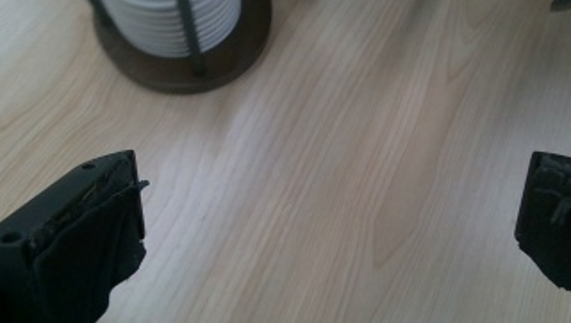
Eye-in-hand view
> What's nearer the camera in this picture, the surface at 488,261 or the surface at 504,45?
the surface at 488,261
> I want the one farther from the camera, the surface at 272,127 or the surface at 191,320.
the surface at 272,127
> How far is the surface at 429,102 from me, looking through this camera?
approximately 0.238 m
